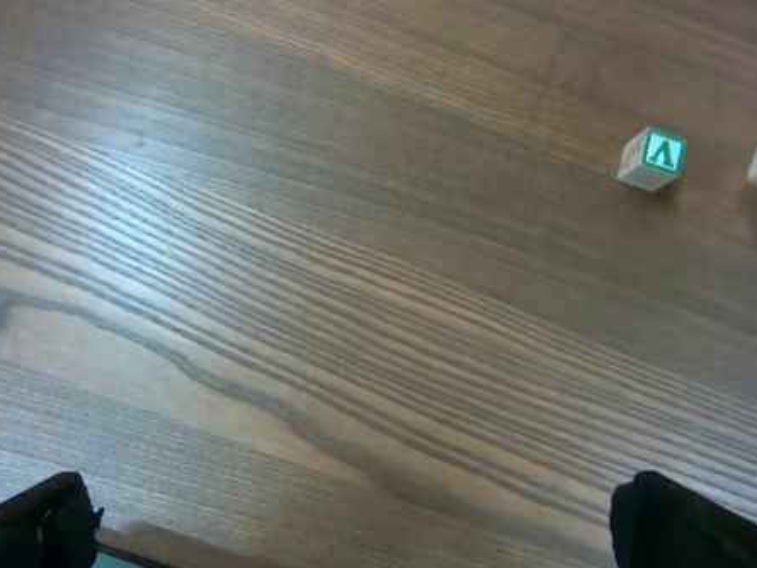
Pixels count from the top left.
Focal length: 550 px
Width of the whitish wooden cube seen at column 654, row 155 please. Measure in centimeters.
Around 4.2 cm across.
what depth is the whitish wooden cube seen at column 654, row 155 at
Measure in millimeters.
Maybe 372 mm.
